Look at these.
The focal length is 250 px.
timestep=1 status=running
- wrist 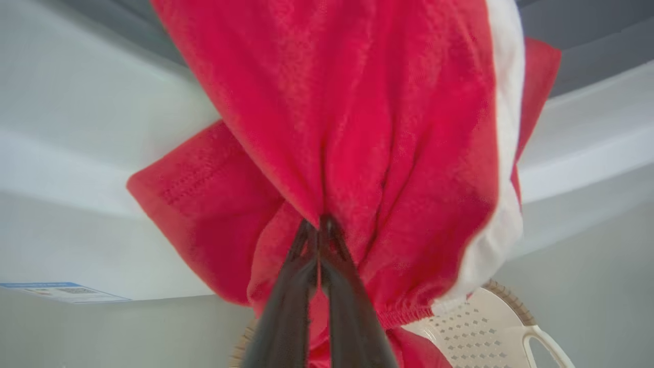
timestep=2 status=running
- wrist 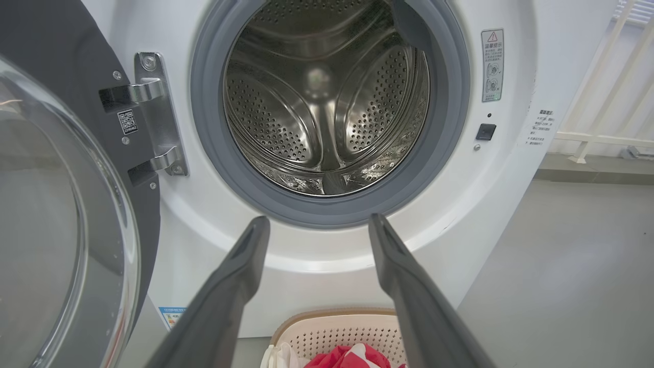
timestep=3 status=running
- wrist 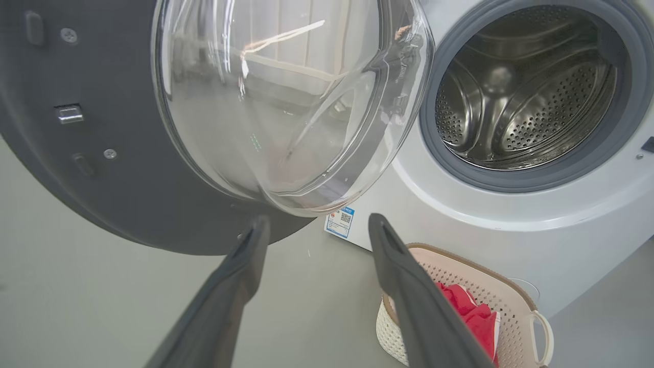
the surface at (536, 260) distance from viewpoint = 50.9 cm
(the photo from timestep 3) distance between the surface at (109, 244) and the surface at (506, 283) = 93.2 cm
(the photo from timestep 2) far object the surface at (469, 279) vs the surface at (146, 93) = the surface at (469, 279)
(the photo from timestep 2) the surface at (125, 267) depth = 22.2 cm
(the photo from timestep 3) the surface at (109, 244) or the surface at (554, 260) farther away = the surface at (109, 244)
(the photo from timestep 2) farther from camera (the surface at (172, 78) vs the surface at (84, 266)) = the surface at (172, 78)
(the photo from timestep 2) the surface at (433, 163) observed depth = 36.5 cm
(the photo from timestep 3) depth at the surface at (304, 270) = 64.8 cm
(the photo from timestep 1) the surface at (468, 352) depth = 29.8 cm
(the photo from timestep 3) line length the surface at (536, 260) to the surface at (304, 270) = 51.8 cm
